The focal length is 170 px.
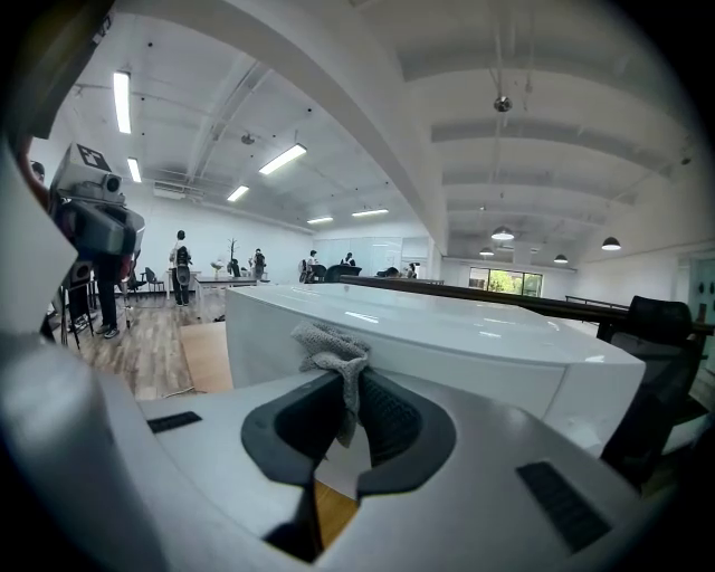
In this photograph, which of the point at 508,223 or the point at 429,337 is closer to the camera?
the point at 429,337

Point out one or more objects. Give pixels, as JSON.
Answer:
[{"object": "small grey cloth", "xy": [333, 355]}]

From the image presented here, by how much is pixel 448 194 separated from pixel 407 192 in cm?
314.5

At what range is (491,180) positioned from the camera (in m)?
3.075

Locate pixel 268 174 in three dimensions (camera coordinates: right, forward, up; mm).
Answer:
(-2550, 4049, 3188)

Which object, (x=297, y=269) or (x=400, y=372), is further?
(x=297, y=269)

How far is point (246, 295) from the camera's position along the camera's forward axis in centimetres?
17.7

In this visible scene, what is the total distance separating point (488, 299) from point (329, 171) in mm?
4777

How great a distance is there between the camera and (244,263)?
5.151 metres

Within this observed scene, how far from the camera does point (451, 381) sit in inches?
3.80

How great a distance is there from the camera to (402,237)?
5454 mm

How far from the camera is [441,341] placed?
0.098m

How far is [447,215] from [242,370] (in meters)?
6.394

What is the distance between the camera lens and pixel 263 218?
17.823ft

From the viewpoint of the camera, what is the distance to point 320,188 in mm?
4939

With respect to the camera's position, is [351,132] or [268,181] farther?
[268,181]

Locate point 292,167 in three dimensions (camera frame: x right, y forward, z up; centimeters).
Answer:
(-169.8, 373.8, 309.2)

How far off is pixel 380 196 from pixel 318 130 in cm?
309.9
